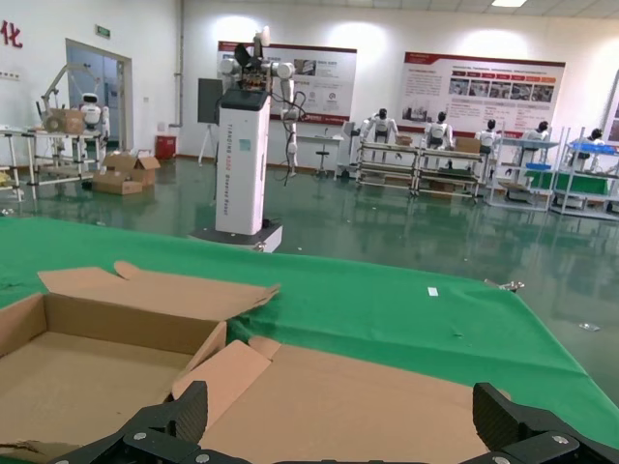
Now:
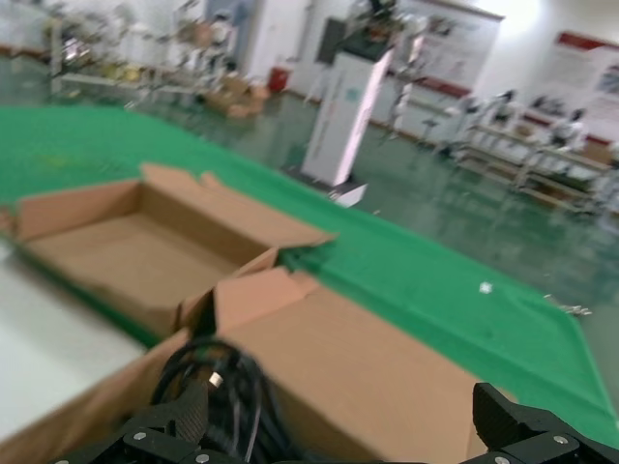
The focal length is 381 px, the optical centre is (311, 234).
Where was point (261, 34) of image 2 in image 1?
[136, 107]
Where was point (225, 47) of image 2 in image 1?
[102, 128]
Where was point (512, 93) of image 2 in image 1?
[383, 111]
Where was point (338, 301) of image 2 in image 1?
[305, 355]
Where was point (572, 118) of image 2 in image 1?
[439, 120]
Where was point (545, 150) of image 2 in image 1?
[427, 152]
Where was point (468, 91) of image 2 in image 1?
[347, 117]
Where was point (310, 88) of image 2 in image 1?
[201, 147]
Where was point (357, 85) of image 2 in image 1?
[247, 135]
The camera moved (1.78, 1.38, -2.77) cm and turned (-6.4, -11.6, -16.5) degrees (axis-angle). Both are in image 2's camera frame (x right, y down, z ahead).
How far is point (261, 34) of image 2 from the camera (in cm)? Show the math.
In image 1: (136, 107)
Lens distortion: small
Corrected for the turn = (136, 107) rotated by (6.4, 11.6, 16.5) degrees = (263, 33)
Disparity in x = 263 - 261 = 2 px, too small to triangulate
Estimated depth ≈ 613.3 cm
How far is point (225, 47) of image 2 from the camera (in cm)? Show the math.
In image 1: (102, 128)
Lens distortion: small
Corrected for the turn = (102, 128) rotated by (6.4, 11.6, 16.5) degrees = (228, 48)
Disparity in x = 228 - 225 = 3 px, too small to triangulate
Estimated depth ≈ 508.6 cm
